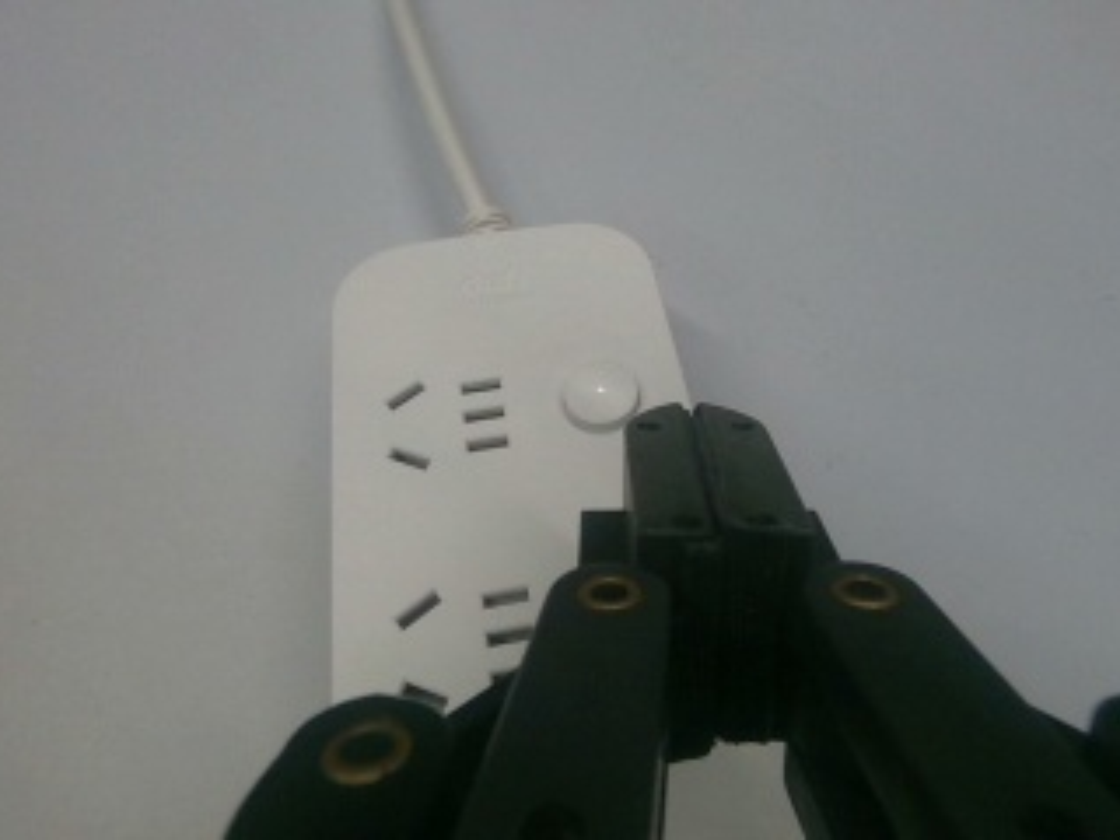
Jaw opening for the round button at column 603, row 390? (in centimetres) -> About 1.4cm
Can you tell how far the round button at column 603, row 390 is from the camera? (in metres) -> About 0.141m
